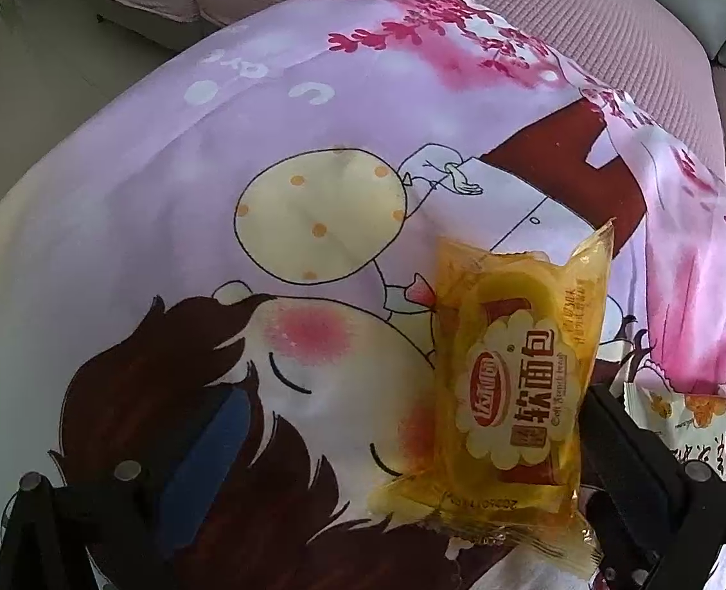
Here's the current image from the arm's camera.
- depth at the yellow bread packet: 9.8 cm
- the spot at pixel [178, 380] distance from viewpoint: 12.2 cm
